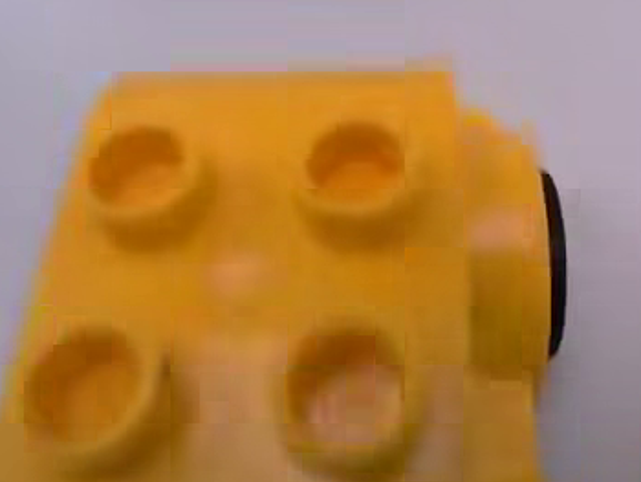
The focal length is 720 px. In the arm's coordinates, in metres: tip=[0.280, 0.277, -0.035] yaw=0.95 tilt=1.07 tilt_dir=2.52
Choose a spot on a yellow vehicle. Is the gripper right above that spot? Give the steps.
Yellow vehicle: pixel (292, 328)
Spot straight below the gripper: (412, 431)
Gap right in the picture ≈ -0.009 m
Gap up in the picture ≈ -0.004 m
Picture right, in the arm's axes = (cos(yaw), sin(yaw)) = (cos(0.95), sin(0.95)) = (0.582, 0.813)
Picture up, in the arm's axes = (-sin(yaw), cos(yaw)) = (-0.813, 0.582)
Move = gap right * picture right + gap up * picture up = -0.009 * (0.582, 0.813) + (-0.004) * (-0.813, 0.582) = (-0.002, -0.010) m
Target = tip + move = (0.280, 0.277) + (-0.002, -0.010) = (0.278, 0.267) m
Length of the move = sqrt((-0.002)^2 + (-0.010)^2) = 0.010 m
Lined up (within 0.02 m)? 0.010 < 0.02, so yes
